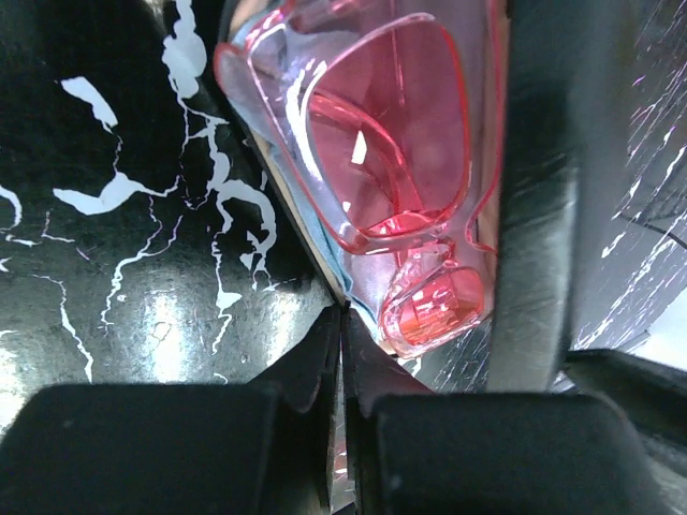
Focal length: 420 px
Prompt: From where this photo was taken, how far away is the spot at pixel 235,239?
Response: 11.9 centimetres from the camera.

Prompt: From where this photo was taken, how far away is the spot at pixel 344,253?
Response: 13.0 centimetres from the camera.

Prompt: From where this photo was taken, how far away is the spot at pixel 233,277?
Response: 12.7 centimetres from the camera.

